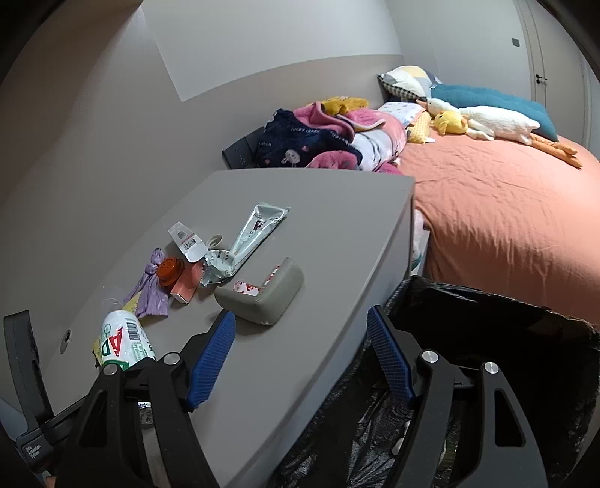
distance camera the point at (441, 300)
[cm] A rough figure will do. Around 26cm.
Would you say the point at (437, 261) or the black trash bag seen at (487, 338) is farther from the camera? The point at (437, 261).
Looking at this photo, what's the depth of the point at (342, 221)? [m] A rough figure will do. Around 0.27m.
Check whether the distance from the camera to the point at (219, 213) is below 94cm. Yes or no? Yes.
